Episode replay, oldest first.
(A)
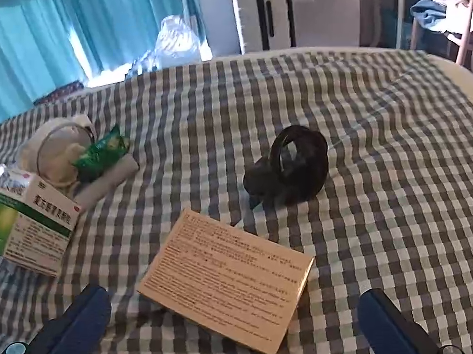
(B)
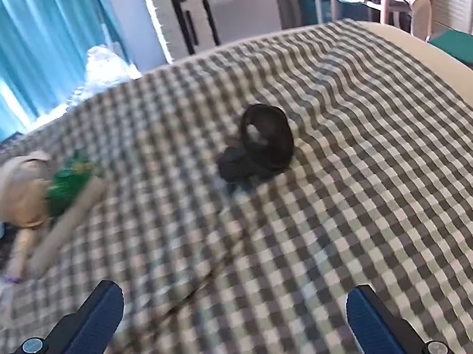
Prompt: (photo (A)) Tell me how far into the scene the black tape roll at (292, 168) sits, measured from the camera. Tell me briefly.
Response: Around 0.229m.

